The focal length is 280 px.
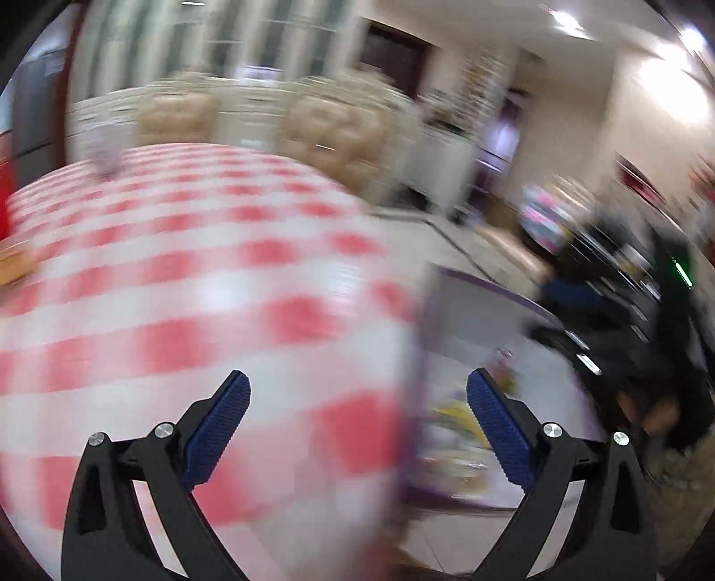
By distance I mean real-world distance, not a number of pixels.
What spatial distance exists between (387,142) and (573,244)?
48.70 inches

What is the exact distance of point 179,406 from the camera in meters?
0.14

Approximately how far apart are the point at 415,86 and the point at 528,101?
1.65 m

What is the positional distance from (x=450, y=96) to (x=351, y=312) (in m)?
3.75

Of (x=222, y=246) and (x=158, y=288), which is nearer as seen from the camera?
(x=158, y=288)

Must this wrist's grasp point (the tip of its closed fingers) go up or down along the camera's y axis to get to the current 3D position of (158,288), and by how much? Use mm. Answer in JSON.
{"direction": "up", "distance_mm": 43}

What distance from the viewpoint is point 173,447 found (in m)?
0.06

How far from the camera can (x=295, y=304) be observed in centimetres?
24.6

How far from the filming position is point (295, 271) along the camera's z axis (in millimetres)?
284

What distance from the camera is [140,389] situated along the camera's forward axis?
140 millimetres

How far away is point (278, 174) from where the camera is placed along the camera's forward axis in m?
0.54

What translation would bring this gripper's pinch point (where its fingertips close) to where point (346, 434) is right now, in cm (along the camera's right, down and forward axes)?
(-0.7, 5.4, 3.2)

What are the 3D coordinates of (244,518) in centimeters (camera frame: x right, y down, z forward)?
(-6.2, 12.0, 10.3)

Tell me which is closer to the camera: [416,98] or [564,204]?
[564,204]

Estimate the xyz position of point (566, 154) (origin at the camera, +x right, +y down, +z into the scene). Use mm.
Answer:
(2539, -1740, 2303)

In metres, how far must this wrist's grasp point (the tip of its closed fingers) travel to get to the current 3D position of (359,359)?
0.09

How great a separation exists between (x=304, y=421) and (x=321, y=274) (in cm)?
16.5

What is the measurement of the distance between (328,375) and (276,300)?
0.296 feet

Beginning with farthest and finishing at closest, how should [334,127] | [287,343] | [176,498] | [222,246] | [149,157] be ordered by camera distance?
[334,127], [149,157], [222,246], [287,343], [176,498]

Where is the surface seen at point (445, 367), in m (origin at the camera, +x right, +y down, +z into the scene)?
(0.131, 0.107, 0.394)

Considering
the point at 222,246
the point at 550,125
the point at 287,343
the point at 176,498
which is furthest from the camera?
the point at 550,125

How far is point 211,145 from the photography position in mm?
704

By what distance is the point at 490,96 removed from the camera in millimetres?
2233

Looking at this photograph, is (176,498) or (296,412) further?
(296,412)

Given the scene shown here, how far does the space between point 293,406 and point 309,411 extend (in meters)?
0.01

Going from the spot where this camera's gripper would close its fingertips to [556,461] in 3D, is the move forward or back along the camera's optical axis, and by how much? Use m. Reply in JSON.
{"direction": "back", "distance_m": 0.081}

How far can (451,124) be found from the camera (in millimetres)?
2752
